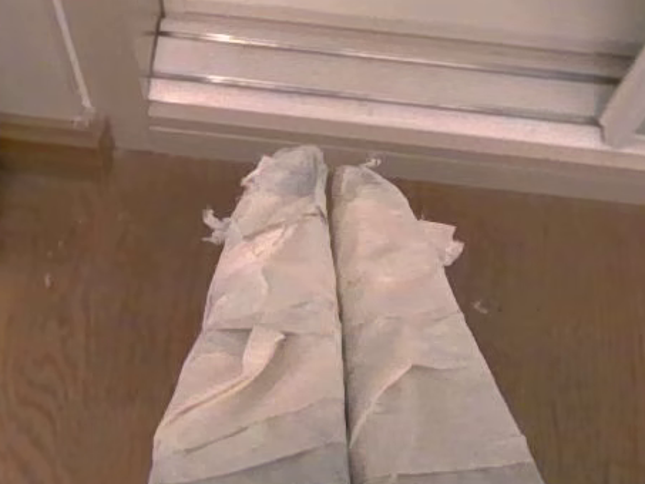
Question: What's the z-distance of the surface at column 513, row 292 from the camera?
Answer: 77.2 centimeters.

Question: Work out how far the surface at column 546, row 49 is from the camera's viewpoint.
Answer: 78.4 centimeters.

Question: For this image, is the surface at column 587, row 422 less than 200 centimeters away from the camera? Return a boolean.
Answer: True

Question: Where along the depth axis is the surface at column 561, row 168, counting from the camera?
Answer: 78.1 centimeters.

